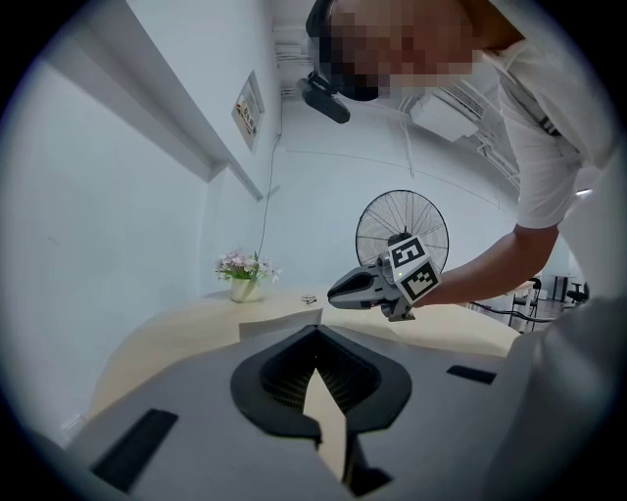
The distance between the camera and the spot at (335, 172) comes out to 5.2 ft.
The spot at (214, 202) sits 2.5 ft from the camera.
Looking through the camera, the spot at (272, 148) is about 5.0 ft away.
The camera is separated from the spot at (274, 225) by 4.9 ft.
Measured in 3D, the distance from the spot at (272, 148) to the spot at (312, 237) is 3.8 ft.
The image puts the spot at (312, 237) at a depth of 5.0 ft.
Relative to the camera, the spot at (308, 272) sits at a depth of 5.0 ft.
